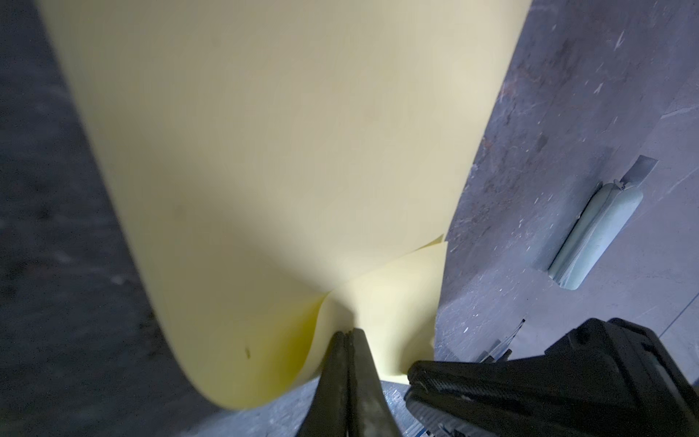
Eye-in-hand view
Which of point (459, 414) and point (522, 214) is at the greater distance from the camera?
point (522, 214)
Work out how far point (512, 135) is from point (522, 214). Measure in mm.
90
Which is at less depth: point (170, 389) or point (607, 302)?
point (170, 389)
For this photo, is point (319, 281) or point (510, 226) closer to the camera?
point (319, 281)
